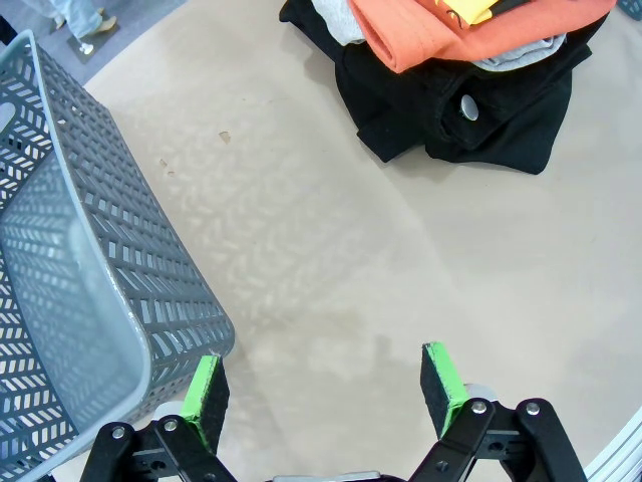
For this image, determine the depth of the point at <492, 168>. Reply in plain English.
Its depth is about 248 millimeters.

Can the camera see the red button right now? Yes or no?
no

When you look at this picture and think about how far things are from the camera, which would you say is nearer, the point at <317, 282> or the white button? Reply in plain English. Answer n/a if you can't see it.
I'd say the white button.

